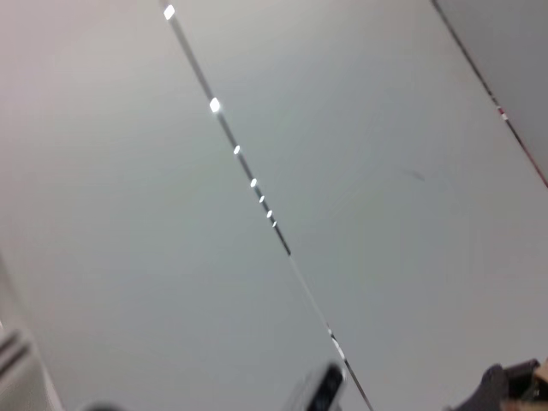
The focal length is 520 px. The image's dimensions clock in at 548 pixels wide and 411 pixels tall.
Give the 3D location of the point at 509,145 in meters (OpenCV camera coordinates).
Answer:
(0.365, -0.098, 0.833)

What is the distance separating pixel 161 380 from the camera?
31.58 inches

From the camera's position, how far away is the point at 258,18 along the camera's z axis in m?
0.869

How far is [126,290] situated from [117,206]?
0.442ft

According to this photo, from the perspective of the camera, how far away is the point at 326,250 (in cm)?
82.3

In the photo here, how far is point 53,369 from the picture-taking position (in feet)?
2.636

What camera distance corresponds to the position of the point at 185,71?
859mm

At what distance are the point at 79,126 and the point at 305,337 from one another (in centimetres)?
49.8

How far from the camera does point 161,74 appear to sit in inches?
33.78

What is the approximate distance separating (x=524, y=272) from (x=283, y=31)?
1.779 feet

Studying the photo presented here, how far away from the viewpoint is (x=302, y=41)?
864 mm

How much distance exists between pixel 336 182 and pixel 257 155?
13.6 cm

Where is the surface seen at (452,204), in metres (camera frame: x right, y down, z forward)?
(0.273, -0.004, 0.824)

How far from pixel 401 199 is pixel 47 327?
58.9 cm

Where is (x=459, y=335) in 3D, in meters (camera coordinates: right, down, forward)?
(0.272, 0.195, 0.793)

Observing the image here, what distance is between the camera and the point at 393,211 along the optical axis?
82.7 centimetres

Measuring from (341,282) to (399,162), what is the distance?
0.215 metres

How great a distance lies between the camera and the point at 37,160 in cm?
84.6
